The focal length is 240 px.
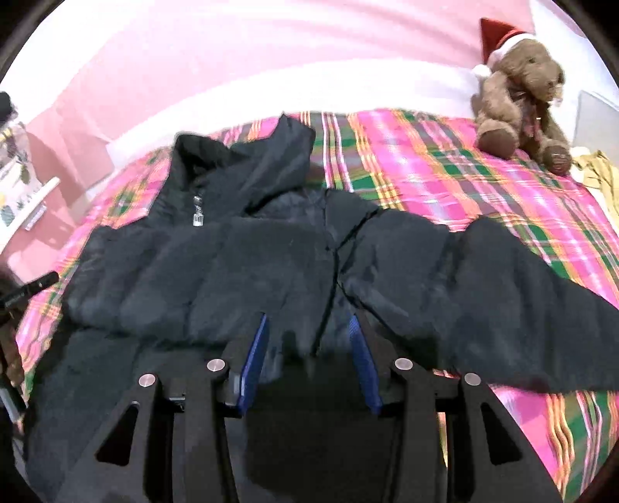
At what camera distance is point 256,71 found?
0.53 metres

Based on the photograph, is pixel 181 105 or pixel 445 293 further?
pixel 181 105

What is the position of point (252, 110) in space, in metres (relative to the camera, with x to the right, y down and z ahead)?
(-0.170, -0.469, 0.627)

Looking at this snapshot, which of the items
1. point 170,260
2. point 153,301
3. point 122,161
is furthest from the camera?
point 122,161

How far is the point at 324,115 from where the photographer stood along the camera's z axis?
60.3cm

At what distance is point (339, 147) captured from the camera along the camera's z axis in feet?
1.51

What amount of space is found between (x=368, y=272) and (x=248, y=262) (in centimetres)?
10.1

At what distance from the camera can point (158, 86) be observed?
1.744 feet

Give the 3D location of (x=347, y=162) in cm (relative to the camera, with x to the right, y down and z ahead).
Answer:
(7.5, -17.9, 40.9)

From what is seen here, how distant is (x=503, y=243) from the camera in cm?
16.2

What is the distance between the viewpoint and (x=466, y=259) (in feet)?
0.56

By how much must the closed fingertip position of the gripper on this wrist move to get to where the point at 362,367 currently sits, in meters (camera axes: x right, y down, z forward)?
(0.021, 0.005, -0.045)

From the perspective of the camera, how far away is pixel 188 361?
165 millimetres

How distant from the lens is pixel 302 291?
0.615ft

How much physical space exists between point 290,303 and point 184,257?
0.12m

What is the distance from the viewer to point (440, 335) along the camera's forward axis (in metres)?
0.14

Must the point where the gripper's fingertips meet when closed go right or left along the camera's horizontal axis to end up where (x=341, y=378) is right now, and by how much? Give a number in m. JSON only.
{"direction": "right", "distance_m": 0.022}

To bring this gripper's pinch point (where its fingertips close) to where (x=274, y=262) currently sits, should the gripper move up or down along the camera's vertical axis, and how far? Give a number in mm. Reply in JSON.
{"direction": "up", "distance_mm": 35}

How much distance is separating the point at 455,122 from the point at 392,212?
0.55 meters

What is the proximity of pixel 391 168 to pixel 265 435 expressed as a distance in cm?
41.6

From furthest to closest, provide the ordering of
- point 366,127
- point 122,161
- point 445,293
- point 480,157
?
1. point 122,161
2. point 366,127
3. point 480,157
4. point 445,293

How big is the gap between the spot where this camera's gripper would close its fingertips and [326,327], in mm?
46

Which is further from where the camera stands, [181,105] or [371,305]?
[181,105]

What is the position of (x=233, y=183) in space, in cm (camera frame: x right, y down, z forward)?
(-9.8, -10.3, 30.0)

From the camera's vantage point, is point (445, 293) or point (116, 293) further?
point (116, 293)

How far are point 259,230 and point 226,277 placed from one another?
2.21 inches

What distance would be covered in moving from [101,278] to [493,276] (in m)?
0.41
